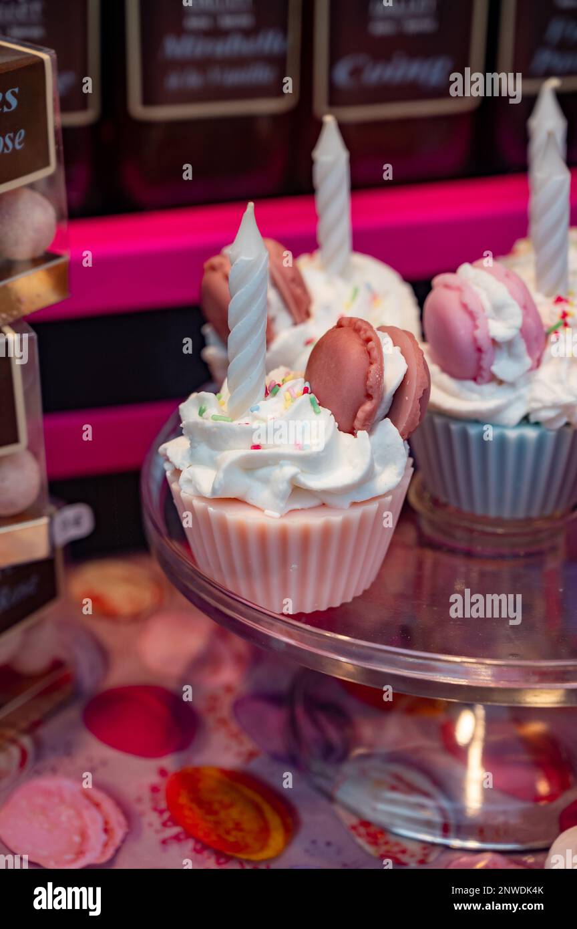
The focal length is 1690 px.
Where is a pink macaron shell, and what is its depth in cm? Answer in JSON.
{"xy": [348, 373], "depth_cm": 47.2}
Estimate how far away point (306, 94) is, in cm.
58.3
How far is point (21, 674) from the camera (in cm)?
57.3
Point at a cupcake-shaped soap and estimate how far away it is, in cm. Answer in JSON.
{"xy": [297, 455], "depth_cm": 46.7}
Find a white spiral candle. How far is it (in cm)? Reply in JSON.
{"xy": [248, 317], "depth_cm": 47.0}
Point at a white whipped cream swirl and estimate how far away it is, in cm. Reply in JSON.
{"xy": [282, 452], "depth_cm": 46.8}
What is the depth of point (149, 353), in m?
0.609
